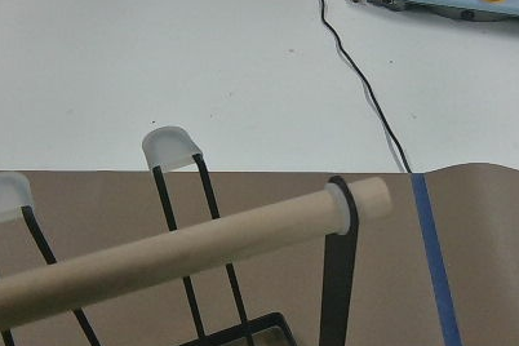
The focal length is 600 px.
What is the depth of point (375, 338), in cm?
35.3
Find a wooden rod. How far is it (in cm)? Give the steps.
Pixel: (137, 257)
Edge pixels: (108, 249), (121, 294)
Size in pixels = sqrt((121 - 108)**2 + (294 - 249)**2) = 47 px
True size ~ 1.4 cm
Distance from the camera = focal length * true size / size in pixels = 600 * 1.4 / 47 = 17.9 cm
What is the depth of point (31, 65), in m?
0.708
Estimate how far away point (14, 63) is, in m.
0.709
